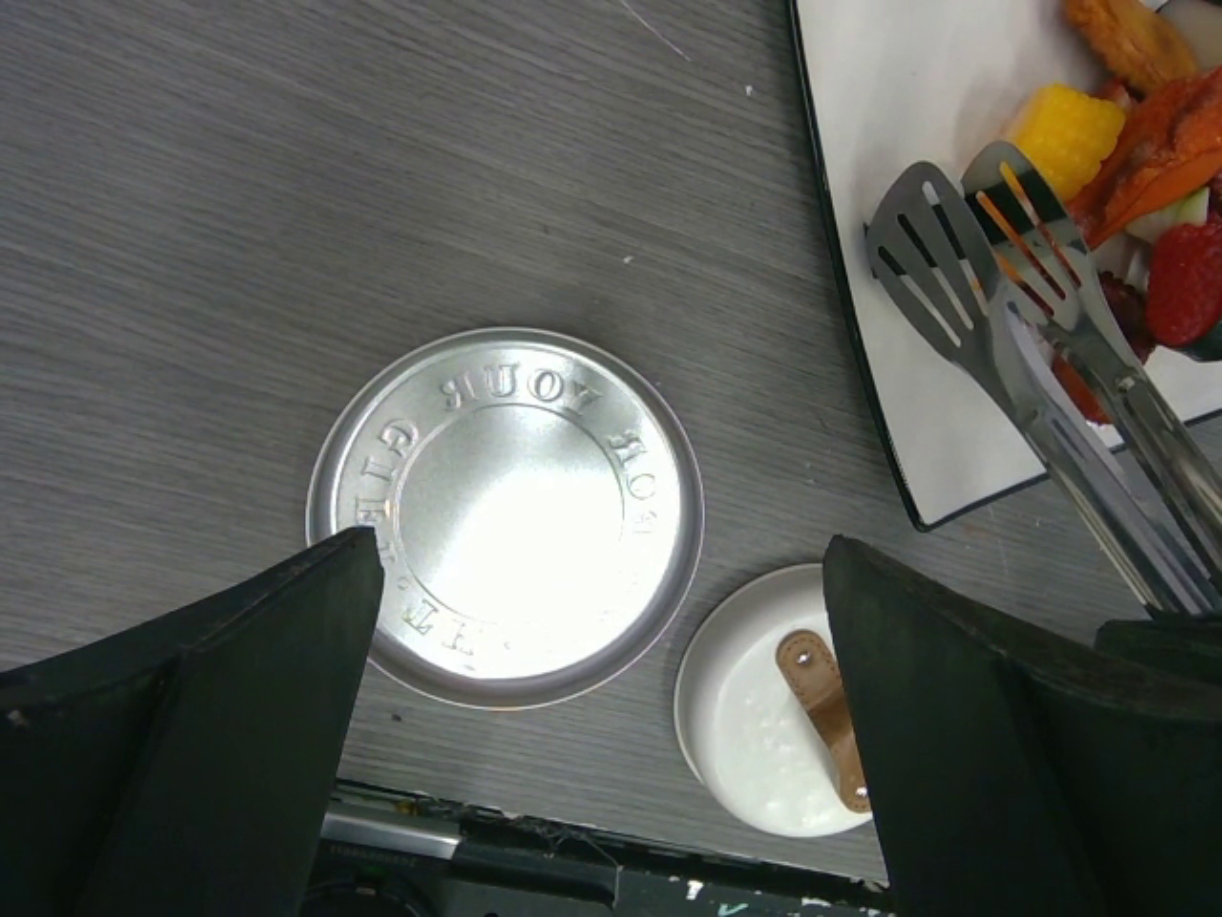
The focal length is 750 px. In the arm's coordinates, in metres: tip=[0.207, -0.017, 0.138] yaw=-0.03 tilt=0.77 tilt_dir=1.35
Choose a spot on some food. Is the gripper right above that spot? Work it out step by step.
Food: at (1066, 132)
Spot straight below the gripper: (540, 462)
Gap right in the image: about 0.168 m
Gap up in the image: about 0.113 m
Image right, in the arm's axes = (cos(yaw), sin(yaw)) = (cos(-0.03), sin(-0.03)) = (1.000, -0.030)
Image up, in the arm's axes = (-sin(yaw), cos(yaw)) = (0.030, 1.000)
Move = gap right * image right + gap up * image up = 0.168 * (1.000, -0.030) + 0.113 * (0.030, 1.000) = (0.171, 0.108) m
Target = tip + move = (0.207, -0.017) + (0.171, 0.108) = (0.378, 0.091) m
Distance to move = sqrt(0.171^2 + 0.108^2) = 0.202 m
Lined up (within 0.02 m)? 0.202 >= 0.02, so no
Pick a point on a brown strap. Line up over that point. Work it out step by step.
Brown strap: at (808, 667)
Spot straight below the gripper: (540, 462)
Gap right in the image: about 0.096 m
Gap up in the image: about -0.073 m
Image right, in the arm's axes = (cos(yaw), sin(yaw)) = (cos(-0.03), sin(-0.03)) = (1.000, -0.030)
Image up, in the arm's axes = (-sin(yaw), cos(yaw)) = (0.030, 1.000)
Move = gap right * image right + gap up * image up = 0.096 * (1.000, -0.030) + (-0.073) * (0.030, 1.000) = (0.094, -0.076) m
Target = tip + move = (0.207, -0.017) + (0.094, -0.076) = (0.301, -0.093) m
Distance to move = sqrt(0.094^2 + (-0.076)^2) = 0.121 m
Lined up already (within 0.02 m)? 0.121 >= 0.02, so no
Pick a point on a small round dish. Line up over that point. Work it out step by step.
Small round dish: at (520, 472)
Spot straight below the gripper: (540, 462)
Gap right in the image: about -0.007 m
Gap up in the image: about -0.003 m
Image right, in the arm's axes = (cos(yaw), sin(yaw)) = (cos(-0.03), sin(-0.03)) = (1.000, -0.030)
Image up, in the arm's axes = (-sin(yaw), cos(yaw)) = (0.030, 1.000)
Move = gap right * image right + gap up * image up = -0.007 * (1.000, -0.030) + (-0.003) * (0.030, 1.000) = (-0.007, -0.003) m
Target = tip + move = (0.207, -0.017) + (-0.007, -0.003) = (0.200, -0.020) m
Distance to move = sqrt((-0.007)^2 + (-0.003)^2) = 0.008 m
Lined up already (within 0.02 m)? 0.008 < 0.02, so yes
